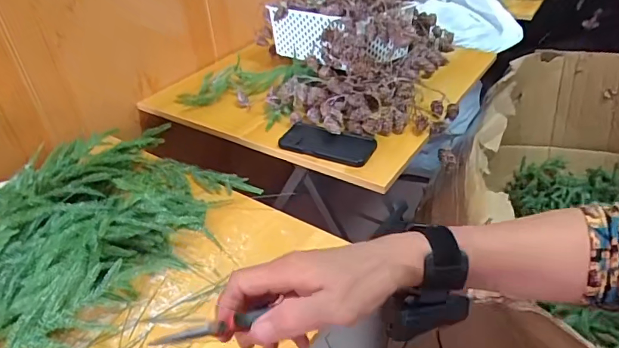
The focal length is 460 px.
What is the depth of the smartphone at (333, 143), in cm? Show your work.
Edge pixels: (283, 135), (371, 155)
Physical size across the line of sight ≈ 16.3 cm
Apparent size = sqrt((371 - 283)^2 + (155 - 135)^2) = 90 px
Depth = focal length * physical size / apparent size = 460 * 16.3 / 90 = 83.3 cm
